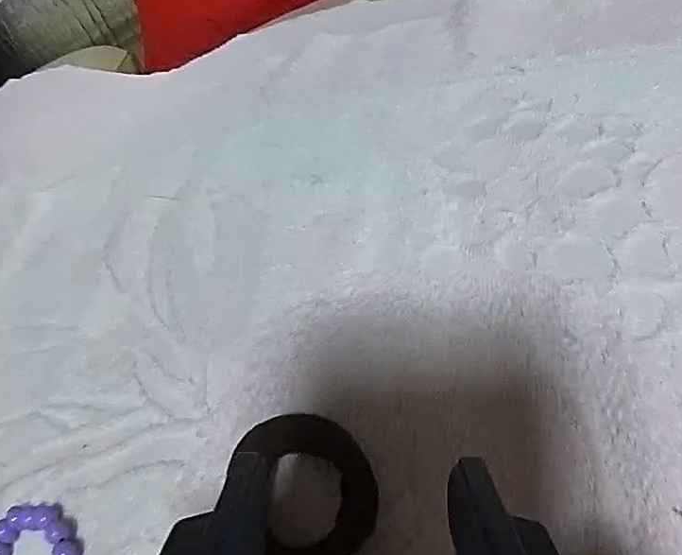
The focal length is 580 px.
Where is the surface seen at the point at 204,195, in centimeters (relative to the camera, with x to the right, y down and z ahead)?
(-7.1, -4.3, 29.7)

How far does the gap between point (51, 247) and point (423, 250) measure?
267 millimetres

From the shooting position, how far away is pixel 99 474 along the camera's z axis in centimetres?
19.2

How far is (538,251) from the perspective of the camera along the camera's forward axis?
183 mm

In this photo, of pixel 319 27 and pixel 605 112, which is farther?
pixel 319 27

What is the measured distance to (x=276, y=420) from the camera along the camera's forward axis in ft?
0.55

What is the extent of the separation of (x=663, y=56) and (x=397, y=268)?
16.4 cm

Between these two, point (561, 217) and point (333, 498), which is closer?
point (333, 498)

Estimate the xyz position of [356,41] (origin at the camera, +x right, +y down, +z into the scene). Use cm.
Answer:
(1.0, -15.4, 35.8)

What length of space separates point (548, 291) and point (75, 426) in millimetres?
187

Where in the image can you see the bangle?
(331, 494)

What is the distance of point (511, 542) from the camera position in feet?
0.29

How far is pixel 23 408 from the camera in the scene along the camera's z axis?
0.24 meters

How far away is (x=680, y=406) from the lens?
0.430ft

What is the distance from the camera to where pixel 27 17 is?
2.839ft

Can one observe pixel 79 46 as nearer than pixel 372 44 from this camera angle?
No

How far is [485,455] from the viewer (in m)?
0.15
